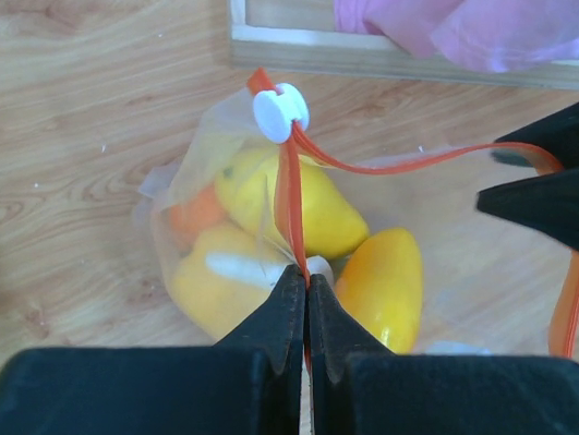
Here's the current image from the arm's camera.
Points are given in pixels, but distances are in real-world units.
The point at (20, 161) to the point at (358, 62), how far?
32.4cm
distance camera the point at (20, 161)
37.8cm
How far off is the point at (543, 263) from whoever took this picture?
45.4cm
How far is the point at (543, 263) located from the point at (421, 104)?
22.1cm
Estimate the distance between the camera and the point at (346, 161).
43.2cm
